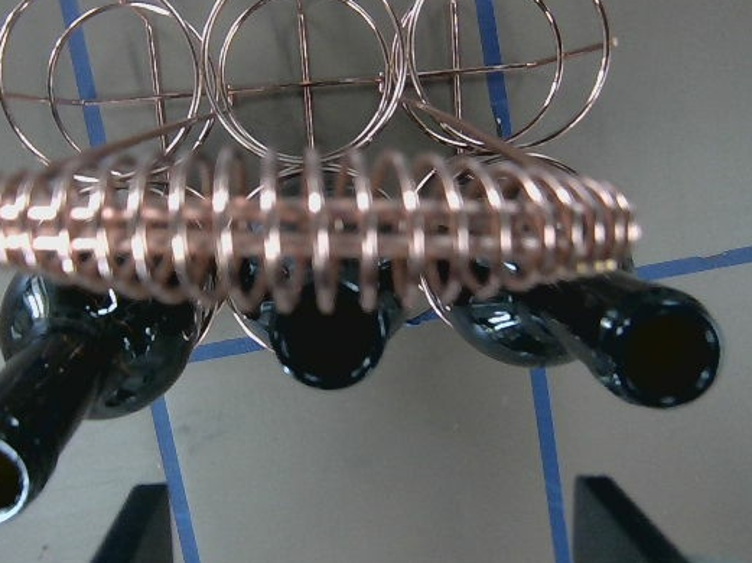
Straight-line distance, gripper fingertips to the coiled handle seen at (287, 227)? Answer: 6.7 centimetres
